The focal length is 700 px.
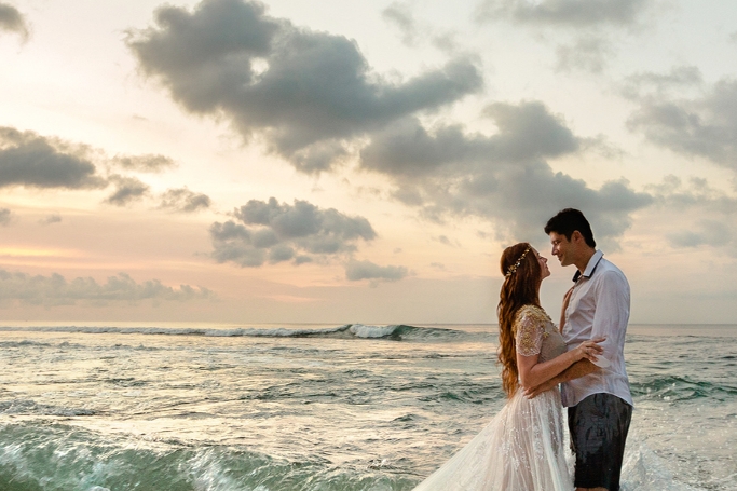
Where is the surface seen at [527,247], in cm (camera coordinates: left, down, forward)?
(-101, 2, 433)

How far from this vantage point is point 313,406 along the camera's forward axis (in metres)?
12.7

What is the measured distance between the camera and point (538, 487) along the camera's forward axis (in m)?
3.96

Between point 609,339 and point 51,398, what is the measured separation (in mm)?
12416

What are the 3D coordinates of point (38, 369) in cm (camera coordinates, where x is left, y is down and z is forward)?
(905, 355, 2053)

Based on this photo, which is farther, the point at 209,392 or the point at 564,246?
the point at 209,392

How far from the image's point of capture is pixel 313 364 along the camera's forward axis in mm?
22718

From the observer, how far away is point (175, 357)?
25636 millimetres

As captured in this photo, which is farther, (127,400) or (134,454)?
(127,400)

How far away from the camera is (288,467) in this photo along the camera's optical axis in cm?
683

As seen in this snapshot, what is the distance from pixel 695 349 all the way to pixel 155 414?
963 inches

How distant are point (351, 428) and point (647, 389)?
26.2ft

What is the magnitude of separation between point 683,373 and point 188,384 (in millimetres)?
12394

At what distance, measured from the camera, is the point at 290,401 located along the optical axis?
13.3m

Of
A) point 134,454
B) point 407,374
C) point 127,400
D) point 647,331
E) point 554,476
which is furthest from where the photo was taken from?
point 647,331

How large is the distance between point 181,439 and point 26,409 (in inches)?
182

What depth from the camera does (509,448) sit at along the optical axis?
13.5 feet

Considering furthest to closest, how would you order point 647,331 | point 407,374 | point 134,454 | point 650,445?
1. point 647,331
2. point 407,374
3. point 650,445
4. point 134,454

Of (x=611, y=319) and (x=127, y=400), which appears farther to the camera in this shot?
(x=127, y=400)

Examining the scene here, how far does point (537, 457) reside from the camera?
4.01 metres

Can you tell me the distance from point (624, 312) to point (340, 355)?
78.6 feet

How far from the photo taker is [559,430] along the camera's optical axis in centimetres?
410

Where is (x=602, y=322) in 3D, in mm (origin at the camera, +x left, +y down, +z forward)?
(-1377, 455, 3923)
